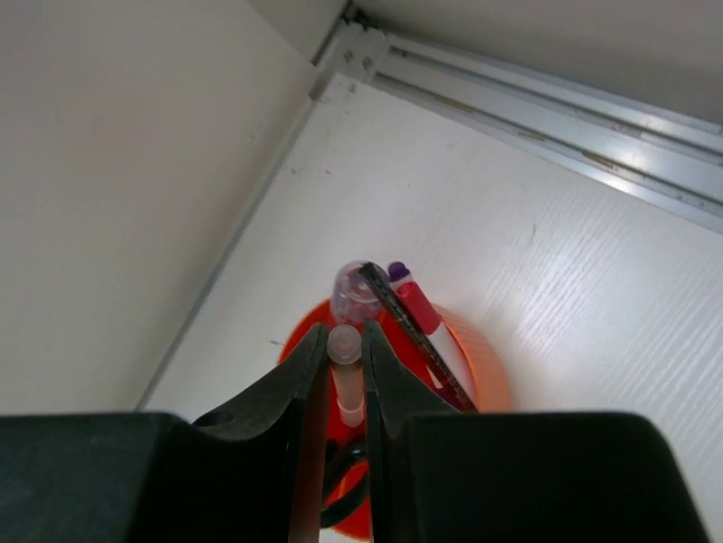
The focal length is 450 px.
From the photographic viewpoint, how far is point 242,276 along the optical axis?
482 millimetres

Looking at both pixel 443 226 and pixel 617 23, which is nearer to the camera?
pixel 617 23

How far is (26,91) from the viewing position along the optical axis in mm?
317

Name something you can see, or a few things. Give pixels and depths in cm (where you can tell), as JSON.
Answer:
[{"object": "metal rail", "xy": [531, 102], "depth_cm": 37.1}, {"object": "clear-capped pen", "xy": [358, 290]}, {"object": "pale pink pen", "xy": [348, 379], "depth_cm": 13.9}, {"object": "organiser", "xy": [488, 360], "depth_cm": 28.5}]

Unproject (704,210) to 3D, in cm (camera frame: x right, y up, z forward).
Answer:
(22.0, 4.1, 28.5)

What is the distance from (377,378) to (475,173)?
0.991 feet

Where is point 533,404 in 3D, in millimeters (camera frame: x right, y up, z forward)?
(119, -90, 310)

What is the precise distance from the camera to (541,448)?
3.2 cm

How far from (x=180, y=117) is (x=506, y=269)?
1.040 feet

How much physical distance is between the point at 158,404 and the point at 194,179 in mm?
263

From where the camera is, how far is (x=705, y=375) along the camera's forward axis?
26.4 cm

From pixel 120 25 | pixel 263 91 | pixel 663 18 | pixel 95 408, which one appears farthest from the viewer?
pixel 95 408

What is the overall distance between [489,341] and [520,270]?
0.057 meters

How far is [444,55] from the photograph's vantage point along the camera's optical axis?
423 mm

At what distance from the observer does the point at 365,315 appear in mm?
252

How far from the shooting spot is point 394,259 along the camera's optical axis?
15.30 inches

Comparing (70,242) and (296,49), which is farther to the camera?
(296,49)

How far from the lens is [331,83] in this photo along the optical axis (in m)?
0.469
